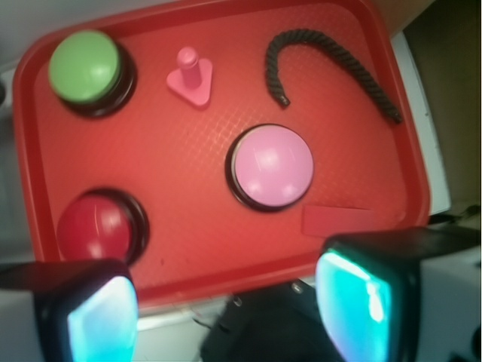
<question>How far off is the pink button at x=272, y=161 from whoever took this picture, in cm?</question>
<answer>Roughly 23 centimeters.</answer>
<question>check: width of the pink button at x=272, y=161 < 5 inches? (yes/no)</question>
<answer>Yes</answer>
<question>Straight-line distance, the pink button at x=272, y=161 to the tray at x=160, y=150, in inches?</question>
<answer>Just about 5 inches.</answer>
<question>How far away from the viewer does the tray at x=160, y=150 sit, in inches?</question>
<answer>Roughly 10 inches.</answer>
